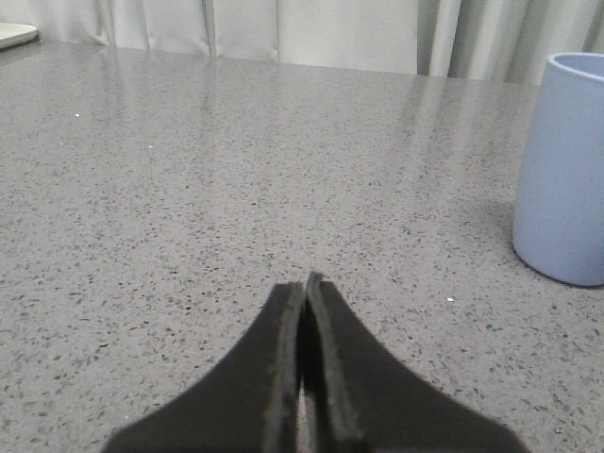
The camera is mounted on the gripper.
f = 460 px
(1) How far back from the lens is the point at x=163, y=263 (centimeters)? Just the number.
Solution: 23.0
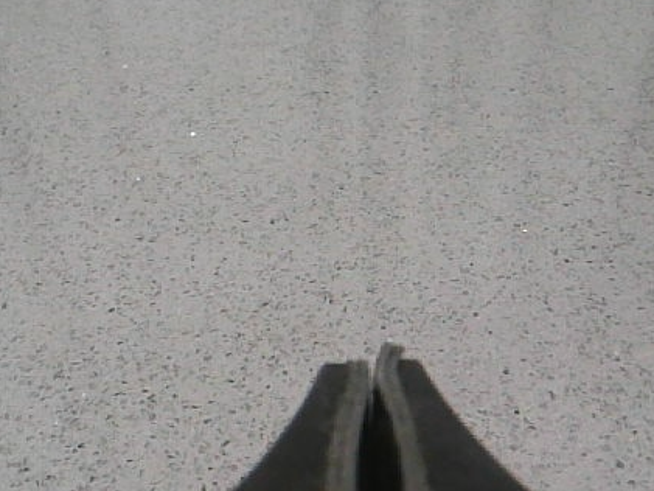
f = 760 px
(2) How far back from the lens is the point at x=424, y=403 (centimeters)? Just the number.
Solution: 9.9
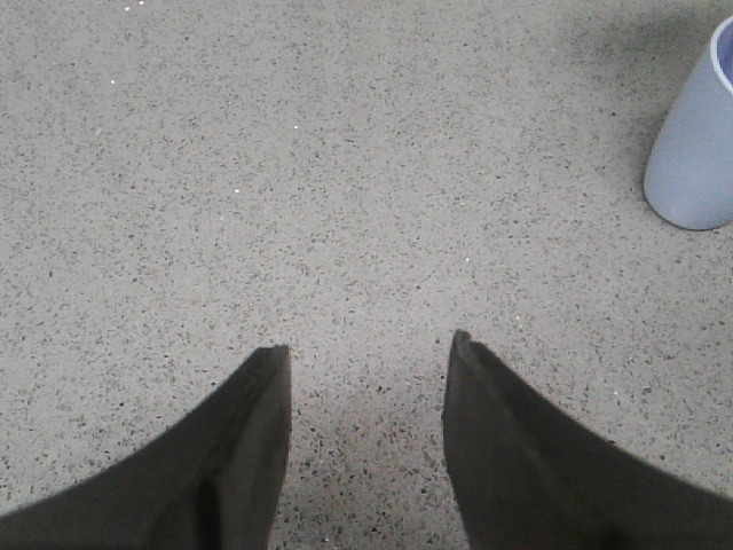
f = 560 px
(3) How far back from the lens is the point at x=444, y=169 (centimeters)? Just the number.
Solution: 35.4
